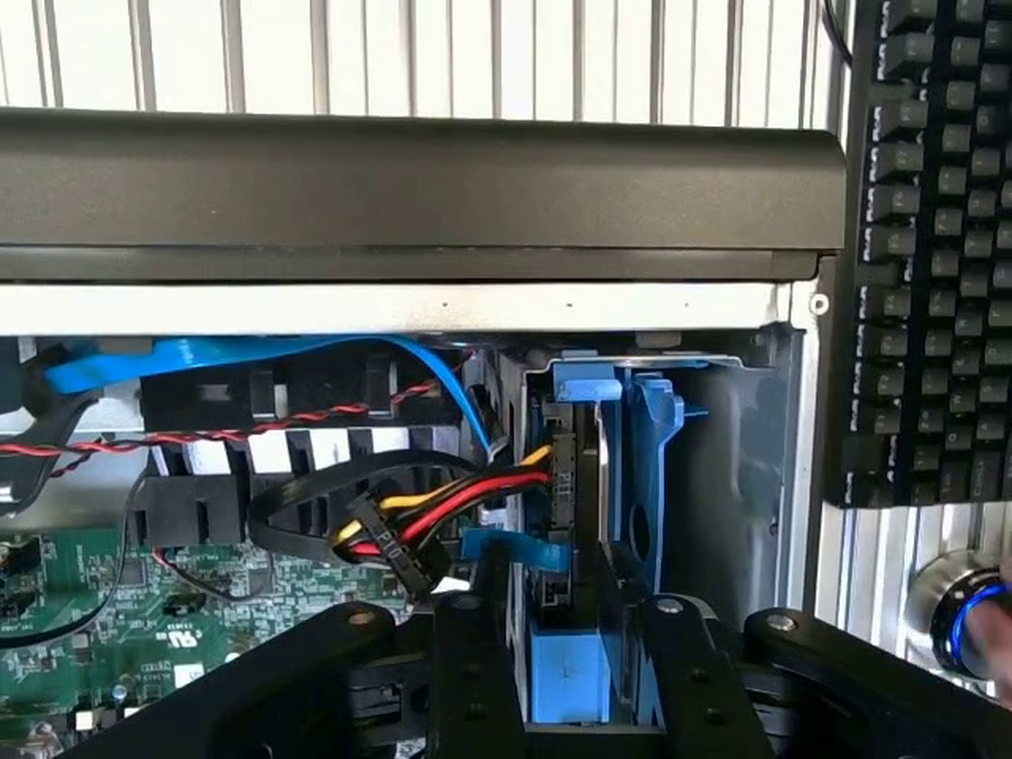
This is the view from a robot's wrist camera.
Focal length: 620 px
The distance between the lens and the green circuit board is 29.6 centimetres.
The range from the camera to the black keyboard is 29.7 centimetres.
